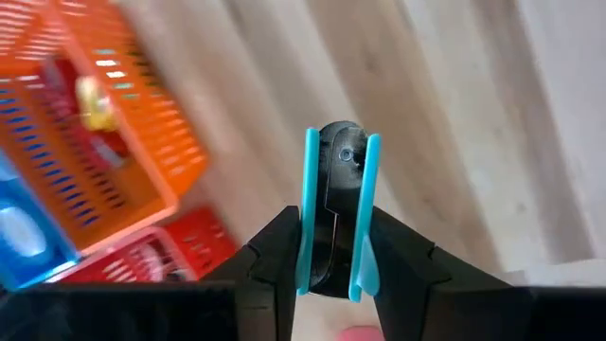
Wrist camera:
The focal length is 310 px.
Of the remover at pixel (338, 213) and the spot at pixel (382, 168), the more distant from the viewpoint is the spot at pixel (382, 168).
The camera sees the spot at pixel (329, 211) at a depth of 9.3 centimetres.
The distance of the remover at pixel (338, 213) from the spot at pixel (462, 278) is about 4.0 centimetres.
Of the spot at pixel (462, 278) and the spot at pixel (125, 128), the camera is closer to the spot at pixel (462, 278).
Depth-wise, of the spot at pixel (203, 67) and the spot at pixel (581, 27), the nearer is the spot at pixel (581, 27).
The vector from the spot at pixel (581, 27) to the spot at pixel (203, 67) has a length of 19.6 centimetres.
